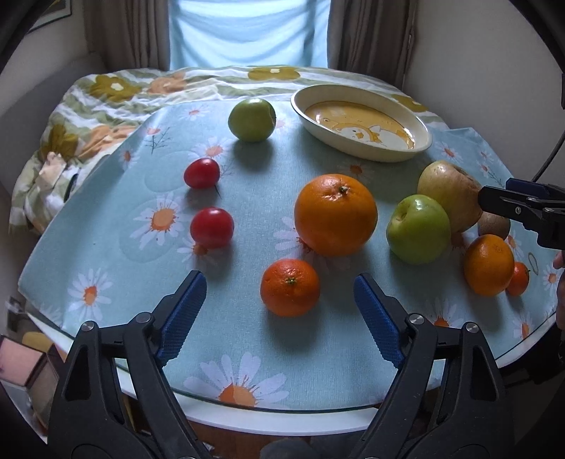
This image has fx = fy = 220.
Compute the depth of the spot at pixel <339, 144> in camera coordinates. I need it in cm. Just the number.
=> 21.6
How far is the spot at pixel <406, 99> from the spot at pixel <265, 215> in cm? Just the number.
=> 114.1
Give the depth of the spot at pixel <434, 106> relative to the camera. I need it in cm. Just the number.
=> 90.7
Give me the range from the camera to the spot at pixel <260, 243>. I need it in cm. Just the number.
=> 16.6
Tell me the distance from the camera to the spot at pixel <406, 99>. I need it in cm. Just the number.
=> 88.0
